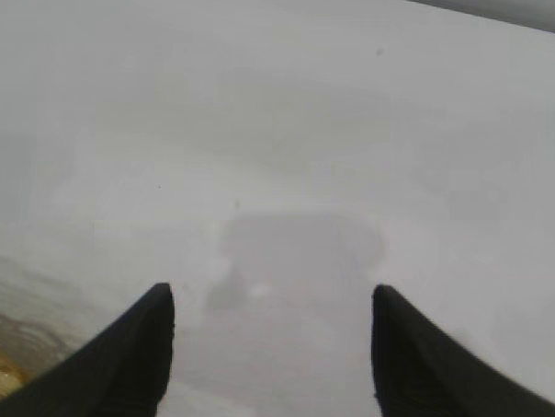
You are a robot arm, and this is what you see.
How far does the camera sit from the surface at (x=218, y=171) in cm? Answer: Approx. 28.8 cm.
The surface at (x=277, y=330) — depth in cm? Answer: Approx. 26.8 cm.
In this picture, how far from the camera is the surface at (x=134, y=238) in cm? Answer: Approx. 28.2 cm.
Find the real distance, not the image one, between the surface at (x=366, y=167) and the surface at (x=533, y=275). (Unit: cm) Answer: Approx. 11.1 cm.
